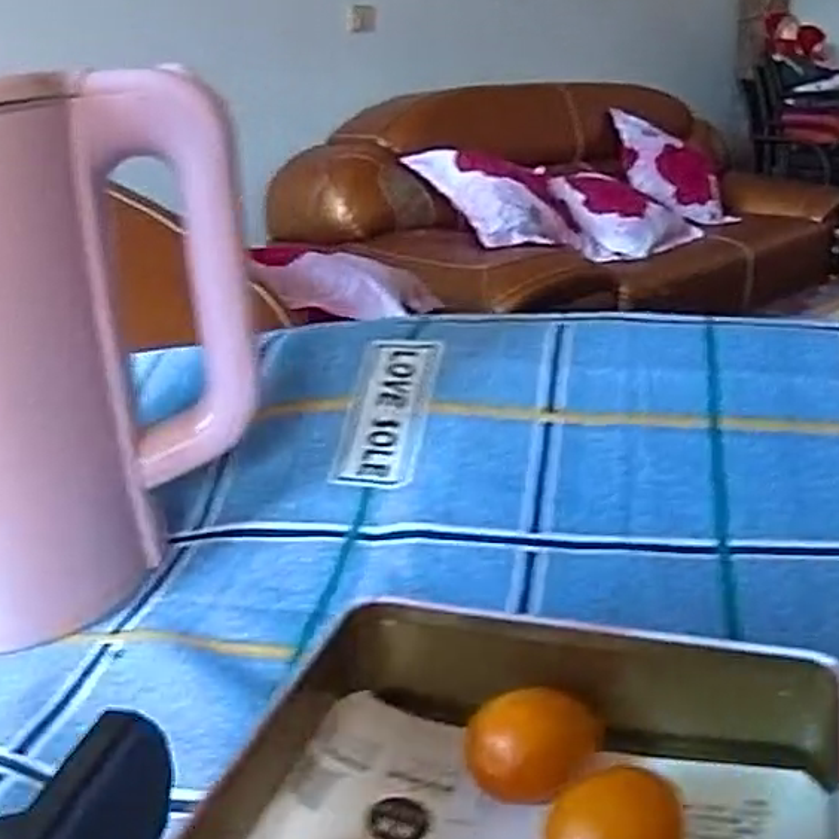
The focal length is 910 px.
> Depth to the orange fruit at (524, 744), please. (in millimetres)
around 243 mm
